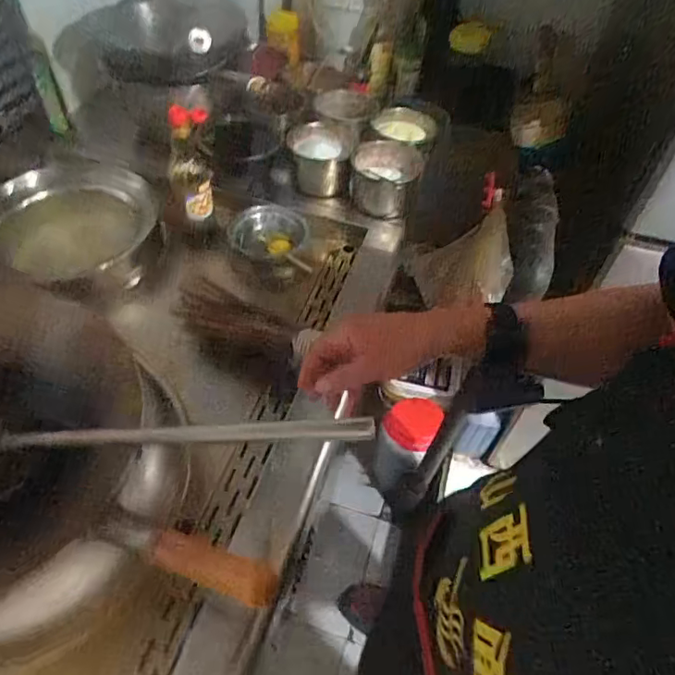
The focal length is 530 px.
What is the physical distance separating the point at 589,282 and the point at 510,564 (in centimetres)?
60.7

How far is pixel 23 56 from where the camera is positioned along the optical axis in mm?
923

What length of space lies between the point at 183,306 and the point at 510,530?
55.9 cm

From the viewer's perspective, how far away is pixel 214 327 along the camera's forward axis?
0.77 metres

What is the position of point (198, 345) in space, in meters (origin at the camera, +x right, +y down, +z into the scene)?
(-0.207, 0.012, 0.784)

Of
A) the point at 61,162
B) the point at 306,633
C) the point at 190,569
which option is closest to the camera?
the point at 190,569

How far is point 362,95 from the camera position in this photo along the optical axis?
43.14 inches

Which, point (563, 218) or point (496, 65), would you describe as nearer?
point (563, 218)

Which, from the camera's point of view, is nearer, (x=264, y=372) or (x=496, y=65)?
(x=264, y=372)

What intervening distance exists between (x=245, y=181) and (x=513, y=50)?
0.66m

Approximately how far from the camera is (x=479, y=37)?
1.12 meters

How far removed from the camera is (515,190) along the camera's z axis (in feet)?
2.76

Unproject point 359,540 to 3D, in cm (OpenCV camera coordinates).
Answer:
(5.6, 52.5, 136.2)

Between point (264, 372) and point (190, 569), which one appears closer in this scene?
point (190, 569)

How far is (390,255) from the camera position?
3.267ft

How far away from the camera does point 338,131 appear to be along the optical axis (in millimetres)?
1012

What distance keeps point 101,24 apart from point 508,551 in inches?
41.68

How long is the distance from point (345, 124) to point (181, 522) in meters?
0.76

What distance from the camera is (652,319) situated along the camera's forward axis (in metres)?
0.47

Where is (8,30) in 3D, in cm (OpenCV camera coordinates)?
(-55.2, -51.6, 88.3)

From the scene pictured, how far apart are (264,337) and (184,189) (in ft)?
1.06

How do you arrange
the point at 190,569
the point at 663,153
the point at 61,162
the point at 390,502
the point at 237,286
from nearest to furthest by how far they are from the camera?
the point at 190,569 < the point at 663,153 < the point at 237,286 < the point at 61,162 < the point at 390,502

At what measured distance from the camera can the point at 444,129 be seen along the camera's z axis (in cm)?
105.1
